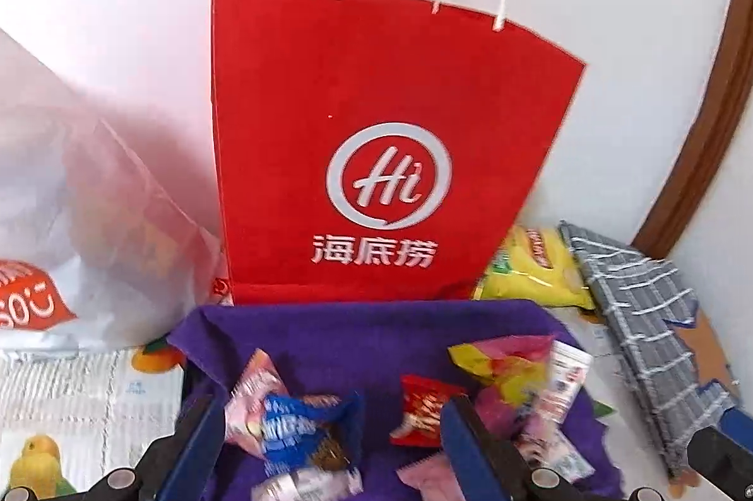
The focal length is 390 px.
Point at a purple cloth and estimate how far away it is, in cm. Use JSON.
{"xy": [323, 348], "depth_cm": 33.4}
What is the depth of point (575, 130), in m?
0.376
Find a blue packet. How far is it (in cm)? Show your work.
Position in the image: (308, 431)
Endpoints: (262, 434), (362, 433)
Apparent size = √((362 - 262)² + (434 - 433)²) = 100 px
Actual size ≈ 6.1 cm
Depth = focal length × actual size / apparent size = 390 × 6.1 / 100 = 23.8 cm
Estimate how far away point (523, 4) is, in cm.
25.7
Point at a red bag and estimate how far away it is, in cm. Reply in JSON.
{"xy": [382, 135], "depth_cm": 22.3}
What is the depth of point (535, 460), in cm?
24.2
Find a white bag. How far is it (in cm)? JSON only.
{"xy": [46, 178], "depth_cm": 16.5}
